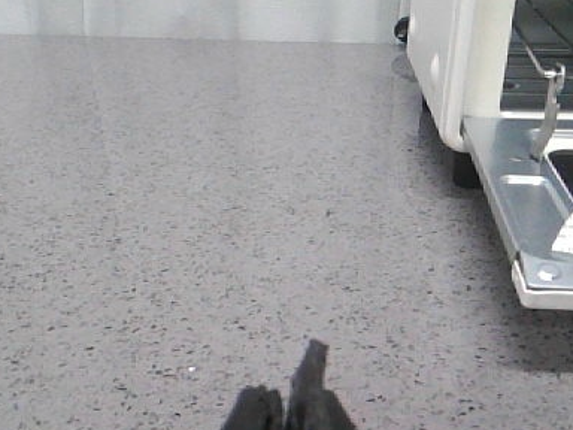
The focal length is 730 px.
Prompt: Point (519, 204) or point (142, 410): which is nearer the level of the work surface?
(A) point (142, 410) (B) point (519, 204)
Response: A

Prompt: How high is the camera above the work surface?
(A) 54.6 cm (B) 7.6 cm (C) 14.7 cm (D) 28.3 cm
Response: C

